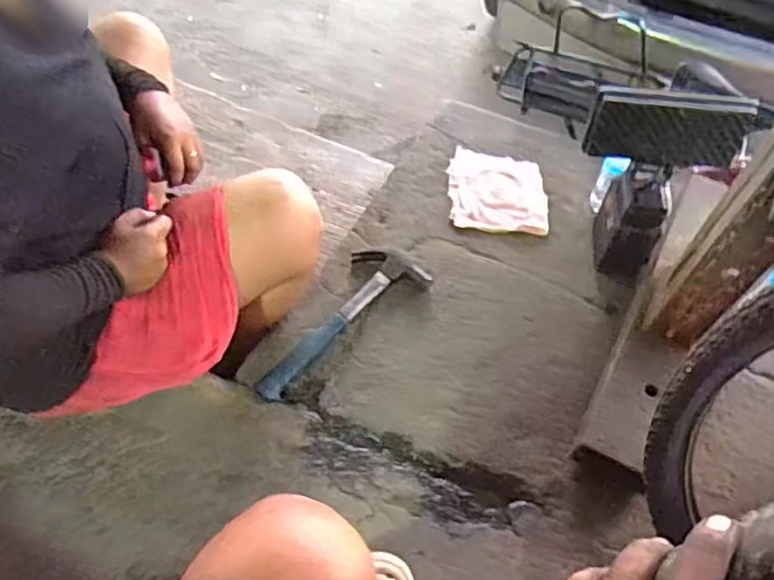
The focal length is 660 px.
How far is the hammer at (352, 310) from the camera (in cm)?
105.0
